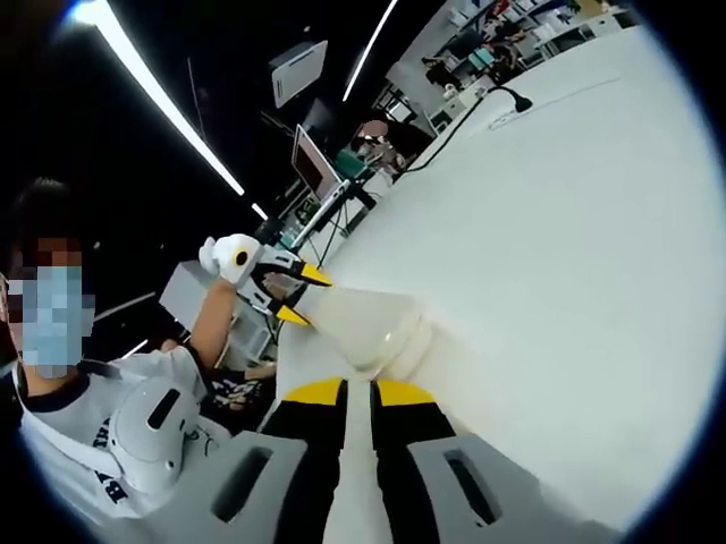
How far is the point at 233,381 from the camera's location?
0.812 m

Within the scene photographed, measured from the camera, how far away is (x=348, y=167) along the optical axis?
5.823ft

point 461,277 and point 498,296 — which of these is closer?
point 498,296

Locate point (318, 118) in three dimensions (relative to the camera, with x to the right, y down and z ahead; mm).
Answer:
(-351, -1305, 1726)

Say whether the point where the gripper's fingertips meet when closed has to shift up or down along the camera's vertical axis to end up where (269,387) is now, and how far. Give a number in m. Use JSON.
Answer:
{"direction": "down", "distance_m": 0.373}

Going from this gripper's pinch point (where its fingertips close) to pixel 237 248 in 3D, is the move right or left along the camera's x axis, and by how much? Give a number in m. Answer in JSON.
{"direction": "left", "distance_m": 0.194}

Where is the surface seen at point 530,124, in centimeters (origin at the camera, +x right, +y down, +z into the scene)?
(23.7, -20.5, 22.2)

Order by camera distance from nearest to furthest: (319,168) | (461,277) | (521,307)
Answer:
1. (521,307)
2. (461,277)
3. (319,168)

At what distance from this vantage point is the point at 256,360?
2673mm

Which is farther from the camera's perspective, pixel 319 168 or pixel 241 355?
pixel 241 355

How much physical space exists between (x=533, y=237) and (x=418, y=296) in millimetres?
104

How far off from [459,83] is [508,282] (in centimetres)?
449.9

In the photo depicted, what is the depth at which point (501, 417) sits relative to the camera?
0.235ft

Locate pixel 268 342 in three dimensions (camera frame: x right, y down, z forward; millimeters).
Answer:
(-1162, 913, 2812)

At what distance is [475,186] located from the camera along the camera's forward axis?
24.5 cm

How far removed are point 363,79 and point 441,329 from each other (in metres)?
5.791

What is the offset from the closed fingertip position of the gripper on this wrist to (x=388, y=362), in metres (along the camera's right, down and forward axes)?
(0.005, -0.004, 0.001)

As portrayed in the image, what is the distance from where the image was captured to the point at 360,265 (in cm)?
39.8

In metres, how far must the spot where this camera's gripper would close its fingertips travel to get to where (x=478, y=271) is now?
0.093

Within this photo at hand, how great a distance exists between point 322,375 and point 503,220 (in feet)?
0.715

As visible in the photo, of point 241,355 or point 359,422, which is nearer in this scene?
point 359,422

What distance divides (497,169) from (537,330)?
0.215 meters

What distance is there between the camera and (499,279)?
129 millimetres

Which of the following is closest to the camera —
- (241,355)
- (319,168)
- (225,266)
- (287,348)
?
(225,266)

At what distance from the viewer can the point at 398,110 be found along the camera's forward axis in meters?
4.523

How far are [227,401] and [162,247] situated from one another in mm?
4037

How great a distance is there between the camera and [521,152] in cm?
20.1
